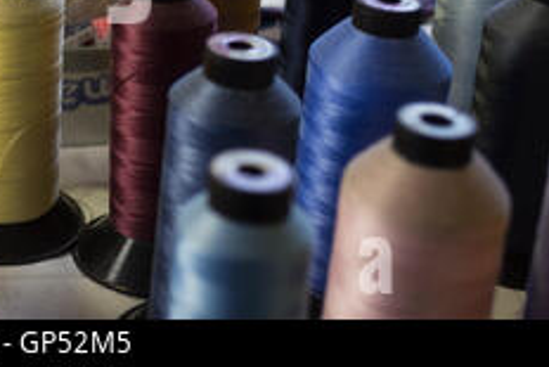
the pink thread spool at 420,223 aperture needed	7.6 centimetres
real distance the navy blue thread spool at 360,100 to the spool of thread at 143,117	12.8 centimetres
